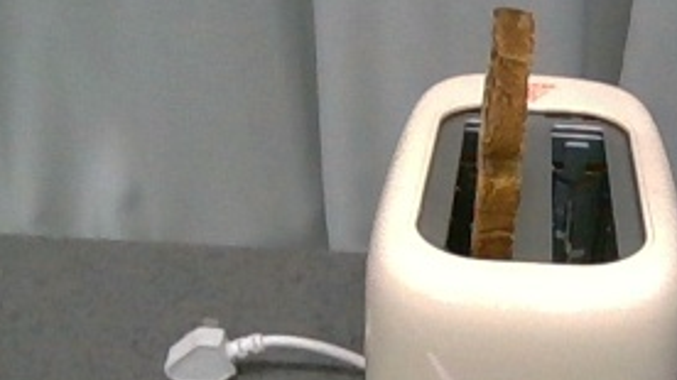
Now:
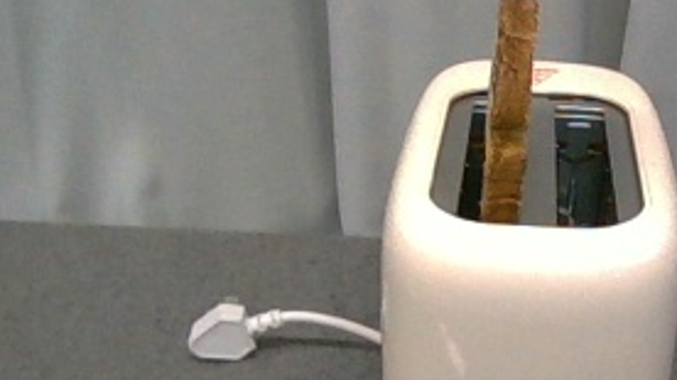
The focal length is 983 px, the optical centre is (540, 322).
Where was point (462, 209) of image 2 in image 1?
[452, 240]
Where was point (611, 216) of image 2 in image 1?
[611, 247]
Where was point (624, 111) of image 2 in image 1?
[624, 131]
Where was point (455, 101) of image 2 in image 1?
[446, 119]
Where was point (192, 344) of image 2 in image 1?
[169, 369]
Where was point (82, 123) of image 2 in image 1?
[57, 132]
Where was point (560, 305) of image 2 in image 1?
[556, 346]
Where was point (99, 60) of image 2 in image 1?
[75, 66]
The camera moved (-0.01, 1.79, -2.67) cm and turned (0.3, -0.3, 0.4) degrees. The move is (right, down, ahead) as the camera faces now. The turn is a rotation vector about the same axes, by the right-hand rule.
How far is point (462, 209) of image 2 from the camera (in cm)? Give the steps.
Same point in image 1: (452, 240)
Lens distortion: small
With the camera's turn undone = (452, 240) rotated by (-0.3, 0.3, -0.4) degrees = (457, 246)
Shift in y = 246 - 209 = 37 px
Pixels from centre = 246 - 322 = -76 px
Depth = (focal length · move down - pixels from centre · move ahead) / shift = (983 · 1.79 - (-76) · (-2.67)) / 37 = (1759.57 - 202.92) / 37 = 1556.65 / 37 = 42.1 cm
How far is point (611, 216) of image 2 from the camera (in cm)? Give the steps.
Same point in image 1: (611, 247)
Lens distortion: small
With the camera's turn undone = (611, 247) rotated by (-0.3, 0.3, -0.4) degrees = (616, 252)
Shift in y = 252 - 216 = 36 px
Pixels from centre = 252 - 322 = -70 px
Depth = (focal length · move down - pixels from centre · move ahead) / shift = (983 · 1.79 - (-70) · (-2.67)) / 36 = (1759.57 - 186.9) / 36 = 1572.67 / 36 = 43.7 cm
